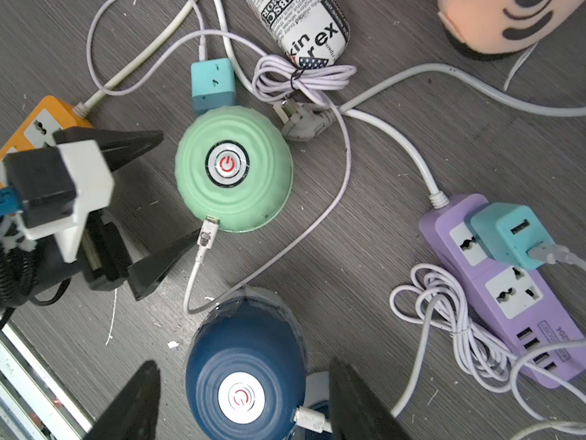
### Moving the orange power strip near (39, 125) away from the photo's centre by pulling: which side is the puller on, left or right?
Left.

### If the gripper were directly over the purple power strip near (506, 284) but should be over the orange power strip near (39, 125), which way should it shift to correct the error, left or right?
Left.

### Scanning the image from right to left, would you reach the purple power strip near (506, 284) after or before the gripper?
Before.

